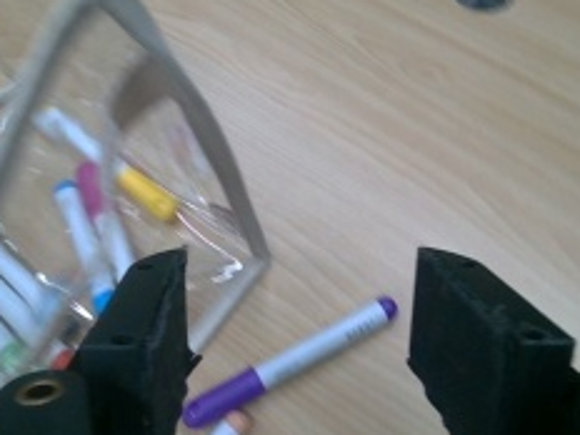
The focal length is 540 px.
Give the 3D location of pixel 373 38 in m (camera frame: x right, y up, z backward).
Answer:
(0.062, 0.134, -0.423)

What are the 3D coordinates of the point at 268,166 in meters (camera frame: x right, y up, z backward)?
(-0.015, 0.034, -0.369)

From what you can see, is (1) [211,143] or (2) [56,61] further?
(1) [211,143]

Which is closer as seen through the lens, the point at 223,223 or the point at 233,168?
the point at 233,168

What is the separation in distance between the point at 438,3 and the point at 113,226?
30.1cm

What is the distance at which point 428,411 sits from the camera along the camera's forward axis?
29.7cm

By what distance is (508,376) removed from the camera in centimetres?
7.2

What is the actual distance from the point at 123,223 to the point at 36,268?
2.43 inches

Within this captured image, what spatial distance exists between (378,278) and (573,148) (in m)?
0.164

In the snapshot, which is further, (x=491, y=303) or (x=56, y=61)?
(x=56, y=61)

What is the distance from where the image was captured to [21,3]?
0.440 m

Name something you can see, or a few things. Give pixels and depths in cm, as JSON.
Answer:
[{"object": "purple marker", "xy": [293, 361], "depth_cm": 29.5}]

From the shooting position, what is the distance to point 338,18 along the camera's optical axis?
17.00 inches

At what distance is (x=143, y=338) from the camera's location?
70 mm

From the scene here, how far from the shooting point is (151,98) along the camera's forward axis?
19.1 centimetres

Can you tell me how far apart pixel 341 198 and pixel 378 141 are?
0.173ft

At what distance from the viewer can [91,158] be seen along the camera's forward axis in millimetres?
357

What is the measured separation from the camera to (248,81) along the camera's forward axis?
1.324ft
